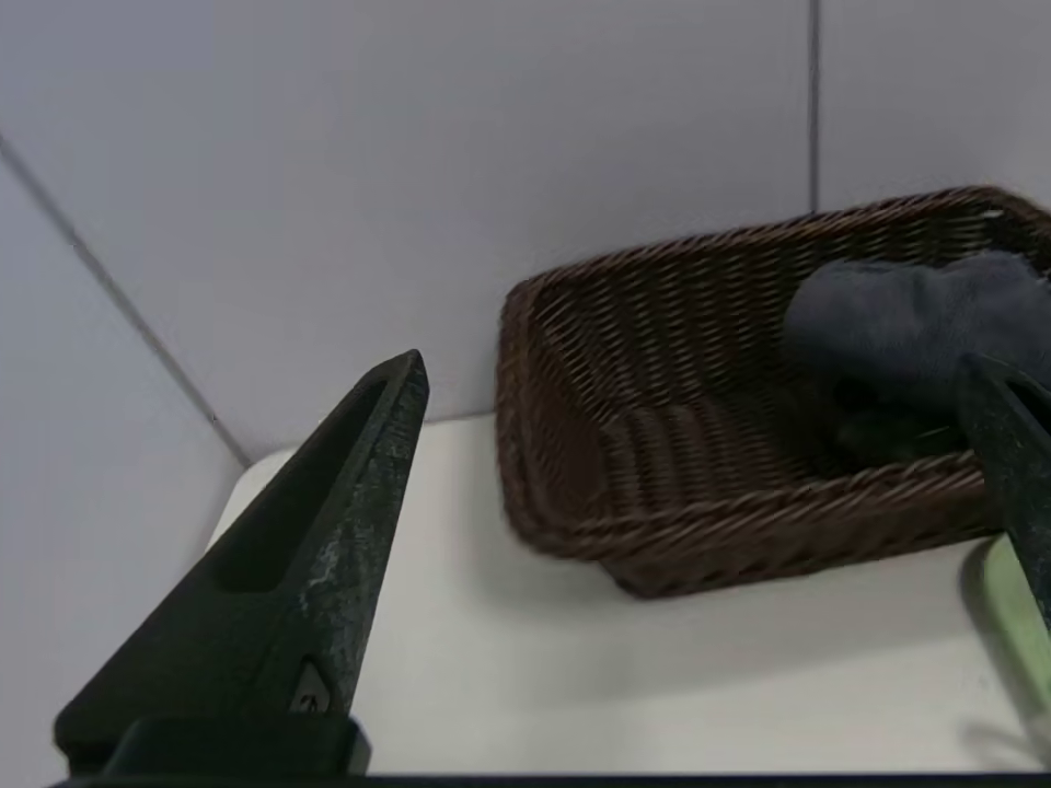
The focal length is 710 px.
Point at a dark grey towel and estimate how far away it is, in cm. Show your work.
Pixel: (889, 321)
Endpoints: (927, 267), (936, 412)
Span in the image = √((936 - 927)² + (412 - 267)²) = 145 px
Physical span ≈ 6.5 cm
Distance = focal length · physical span / span in the image = 710 · 6.5 / 145 = 31.8 cm
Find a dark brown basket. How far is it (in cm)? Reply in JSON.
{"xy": [680, 479], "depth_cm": 39.5}
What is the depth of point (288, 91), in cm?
34.2
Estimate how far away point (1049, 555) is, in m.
0.092
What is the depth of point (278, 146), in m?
0.358
